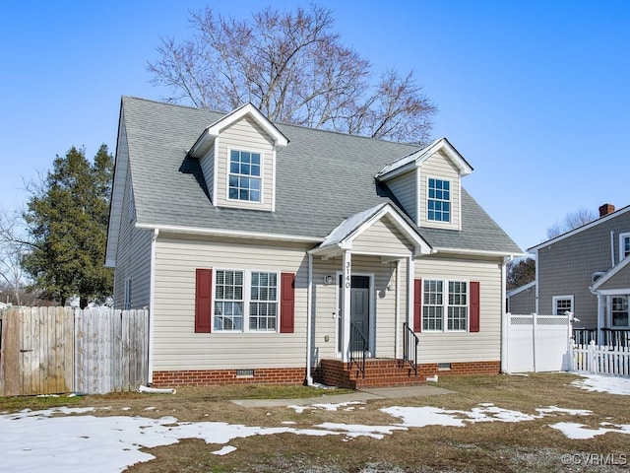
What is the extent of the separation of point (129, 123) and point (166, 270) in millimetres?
4890

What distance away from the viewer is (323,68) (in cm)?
3219

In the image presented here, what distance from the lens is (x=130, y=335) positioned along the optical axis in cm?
1306

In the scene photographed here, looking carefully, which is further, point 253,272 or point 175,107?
point 175,107

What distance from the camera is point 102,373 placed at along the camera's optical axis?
41.7 feet

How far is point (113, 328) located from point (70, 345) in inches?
34.9

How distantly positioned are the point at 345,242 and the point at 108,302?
29615mm

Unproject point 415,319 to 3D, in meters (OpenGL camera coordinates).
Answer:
(2.60, -2.14, -16.14)

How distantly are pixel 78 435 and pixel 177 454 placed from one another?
1.78 m

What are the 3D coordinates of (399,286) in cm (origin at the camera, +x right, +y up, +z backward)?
(216, -128, -1608)

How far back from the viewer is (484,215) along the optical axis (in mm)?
18938

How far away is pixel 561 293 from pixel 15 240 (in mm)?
31861

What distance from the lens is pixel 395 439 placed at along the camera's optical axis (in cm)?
863

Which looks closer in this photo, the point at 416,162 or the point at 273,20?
the point at 416,162

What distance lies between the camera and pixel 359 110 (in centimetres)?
3256

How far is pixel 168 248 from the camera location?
13.6m

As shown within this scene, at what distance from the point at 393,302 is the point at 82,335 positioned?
7541 millimetres

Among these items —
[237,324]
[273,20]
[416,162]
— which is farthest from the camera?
[273,20]

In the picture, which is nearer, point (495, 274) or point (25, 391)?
point (25, 391)

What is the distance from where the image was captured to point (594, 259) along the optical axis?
2527 centimetres

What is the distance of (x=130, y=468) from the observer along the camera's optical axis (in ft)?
22.1

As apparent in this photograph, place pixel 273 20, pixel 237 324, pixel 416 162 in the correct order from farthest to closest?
1. pixel 273 20
2. pixel 416 162
3. pixel 237 324

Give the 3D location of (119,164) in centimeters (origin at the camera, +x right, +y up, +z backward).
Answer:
(-577, 214, -1848)
